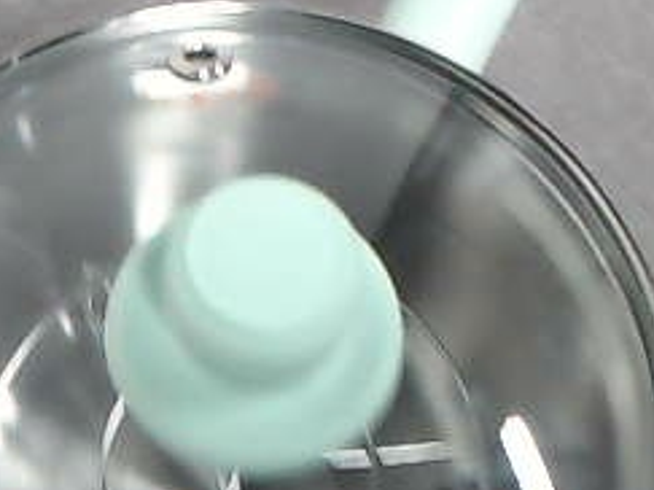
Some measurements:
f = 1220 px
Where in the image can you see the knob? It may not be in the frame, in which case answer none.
x=254, y=310
